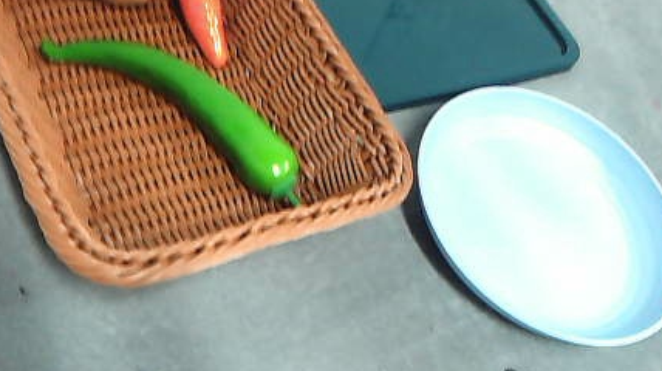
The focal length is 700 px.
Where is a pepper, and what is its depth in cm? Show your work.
Location: (183, 96)
Endpoints: (87, 40), (298, 176)
Apparent size = √((298 - 87)² + (176 - 40)²) = 251 px
Real size ≈ 14.3 cm
Depth = focal length × real size / apparent size = 700 × 14.3 / 251 = 39.9 cm
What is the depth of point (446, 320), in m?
0.416
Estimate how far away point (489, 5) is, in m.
0.581
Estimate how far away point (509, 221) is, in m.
0.470
